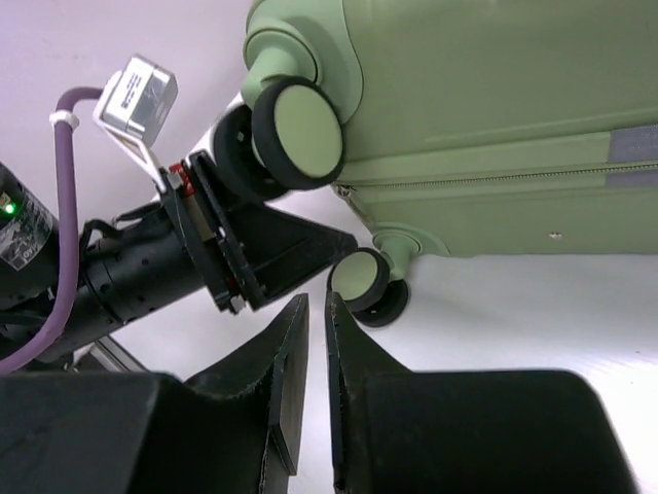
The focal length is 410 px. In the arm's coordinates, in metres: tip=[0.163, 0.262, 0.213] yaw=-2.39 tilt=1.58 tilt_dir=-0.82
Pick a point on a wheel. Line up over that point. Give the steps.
Wheel: pixel (362, 278)
Where the gripper would land: (449, 427)
Offset right in the image ≈ -0.043 m
Offset up in the image ≈ 0.120 m
Image right, in the arm's axes = (cos(yaw), sin(yaw)) = (cos(-2.39), sin(-2.39)) = (-0.731, -0.683)
Image up, in the arm's axes = (-sin(yaw), cos(yaw)) = (0.683, -0.731)
Move = offset right × image right + offset up × image up = -0.043 × (-0.731, -0.683) + 0.120 × (0.683, -0.731) = (0.113, -0.058) m
New position = tip + move = (0.163, 0.262) + (0.113, -0.058) = (0.276, 0.204) m
Distance to move = √(0.113² + (-0.058)²) = 0.127 m
Already lined up (within 0.02 m)? 0.127 ≥ 0.02, so no
